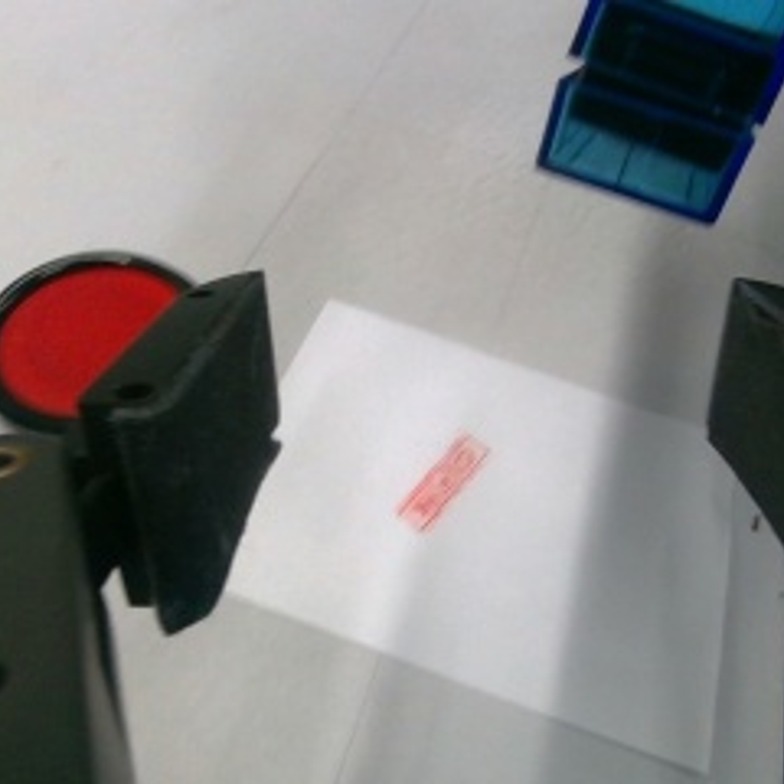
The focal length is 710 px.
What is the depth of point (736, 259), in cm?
29.1
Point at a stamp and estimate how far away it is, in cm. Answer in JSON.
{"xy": [449, 475], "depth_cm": 21.7}
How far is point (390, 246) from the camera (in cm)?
26.7
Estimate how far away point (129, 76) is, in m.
0.30
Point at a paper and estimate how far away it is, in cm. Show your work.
Location: (540, 589)
Edges: (286, 448), (725, 609)
Size in pixels = √((725 - 286)² + (609 - 448)²) = 468 px
Actual size ≈ 13.7 cm
Distance from the camera = focal length × actual size / size in pixels = 710 × 13.7 / 468 = 20.8 cm
